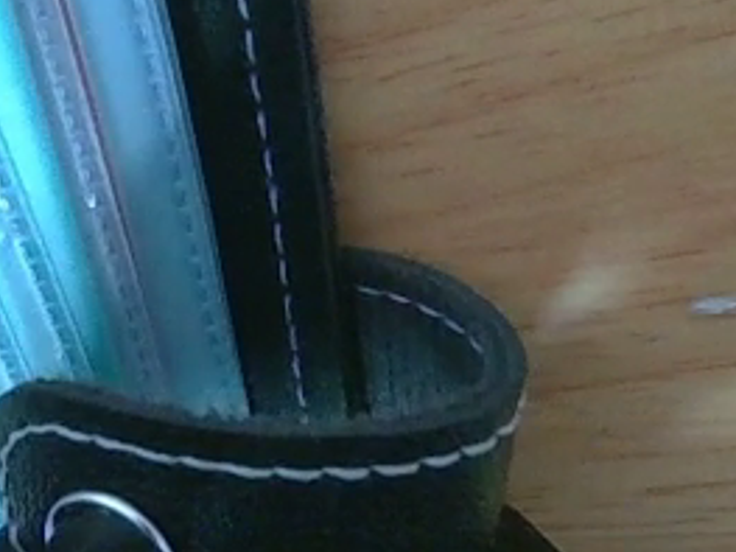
Query: is the point at (572, 261) closer than 6 cm to the camera
Result: no
Query: Along the viewing direction, how far away is the point at (605, 371) (centimetres)? Use a full sentence.
Result: The distance between the camera and the point at (605, 371) comes out to 8.6 cm.
Query: How far off is the point at (99, 197) from whoever took this picture (centimetres)? Use a full sentence.
Result: Measured from the camera, the point at (99, 197) is 7.4 cm away.
Query: Tell me how far into the scene the point at (558, 26) sits, measured from the camera. Answer in centimetres. Use a full sentence.
Result: Measured from the camera, the point at (558, 26) is 6.9 cm away.
Query: Any idea how far the point at (379, 276) is from the point at (572, 261) (centimetres)? Use a full sentence.
Result: distance from the point at (379, 276) to the point at (572, 261) is roughly 1.4 cm
Query: What's the length of the vector from the point at (99, 197) to the point at (421, 351) (centimetres)? Use a full sentence.
Result: In the real scene, the point at (99, 197) and the point at (421, 351) are separated by 2.6 cm, point to point.
